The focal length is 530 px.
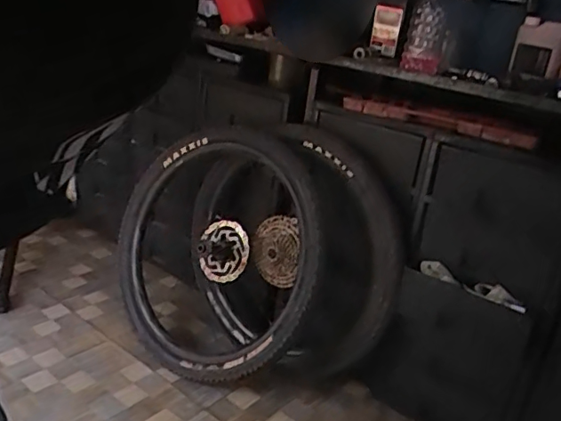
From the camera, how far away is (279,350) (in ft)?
4.19

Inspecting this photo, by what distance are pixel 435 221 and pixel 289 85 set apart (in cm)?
58.6

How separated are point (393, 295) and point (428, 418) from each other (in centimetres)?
36.7

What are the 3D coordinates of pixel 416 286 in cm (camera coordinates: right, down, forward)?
(32.1, 17.8, 125.2)

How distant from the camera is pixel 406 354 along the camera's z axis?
1374 mm

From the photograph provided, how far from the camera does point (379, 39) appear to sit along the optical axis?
4.912 ft

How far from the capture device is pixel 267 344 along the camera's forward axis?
1.31 m

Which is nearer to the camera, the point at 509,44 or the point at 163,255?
the point at 509,44

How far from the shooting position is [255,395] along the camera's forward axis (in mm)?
1411

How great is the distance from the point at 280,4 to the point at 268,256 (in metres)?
0.86

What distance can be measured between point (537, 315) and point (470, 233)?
0.706 feet

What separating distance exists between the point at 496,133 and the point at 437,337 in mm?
483

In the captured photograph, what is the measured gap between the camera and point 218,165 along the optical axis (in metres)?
1.60

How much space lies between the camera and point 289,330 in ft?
4.20

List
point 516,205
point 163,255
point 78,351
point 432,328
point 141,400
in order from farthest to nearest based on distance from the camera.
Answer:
point 163,255 → point 78,351 → point 141,400 → point 432,328 → point 516,205

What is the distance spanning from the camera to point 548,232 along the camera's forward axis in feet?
3.32

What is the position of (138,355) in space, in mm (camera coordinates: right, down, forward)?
(-395, 402, 1511)

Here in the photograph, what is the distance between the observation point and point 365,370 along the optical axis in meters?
1.55

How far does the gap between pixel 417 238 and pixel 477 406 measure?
1.305 ft

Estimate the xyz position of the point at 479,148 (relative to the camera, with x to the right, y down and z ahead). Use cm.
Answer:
(42.4, -13.3, 111.8)

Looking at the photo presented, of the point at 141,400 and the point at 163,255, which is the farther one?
the point at 163,255

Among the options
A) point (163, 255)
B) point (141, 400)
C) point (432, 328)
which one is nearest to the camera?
point (432, 328)

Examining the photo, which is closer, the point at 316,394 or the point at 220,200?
the point at 316,394
